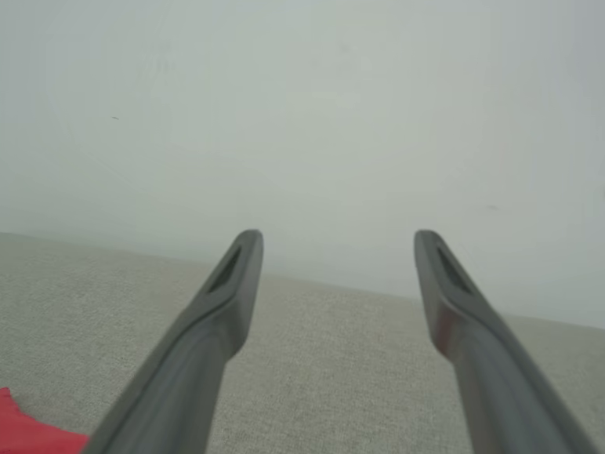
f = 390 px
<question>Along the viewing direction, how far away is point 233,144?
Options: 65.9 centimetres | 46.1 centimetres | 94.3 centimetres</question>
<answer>65.9 centimetres</answer>
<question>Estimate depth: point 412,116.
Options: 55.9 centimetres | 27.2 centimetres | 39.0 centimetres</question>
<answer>55.9 centimetres</answer>
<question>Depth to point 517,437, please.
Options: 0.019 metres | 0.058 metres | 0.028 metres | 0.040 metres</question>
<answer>0.058 metres</answer>
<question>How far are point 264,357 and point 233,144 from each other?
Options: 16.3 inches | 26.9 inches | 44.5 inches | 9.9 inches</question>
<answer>16.3 inches</answer>
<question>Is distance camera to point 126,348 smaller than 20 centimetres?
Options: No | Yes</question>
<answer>No</answer>
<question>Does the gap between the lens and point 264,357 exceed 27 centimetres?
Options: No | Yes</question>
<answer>Yes</answer>
